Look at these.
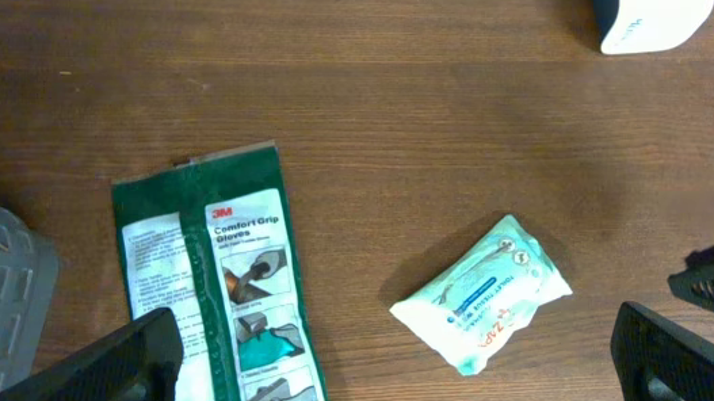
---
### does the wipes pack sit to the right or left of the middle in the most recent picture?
Right

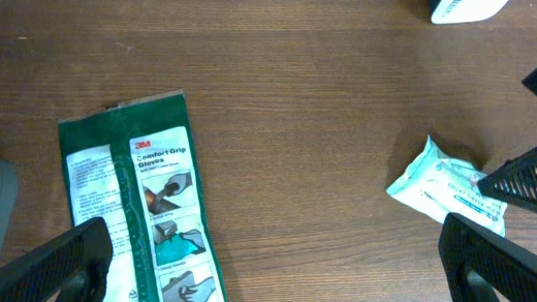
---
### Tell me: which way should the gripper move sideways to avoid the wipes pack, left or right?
Left

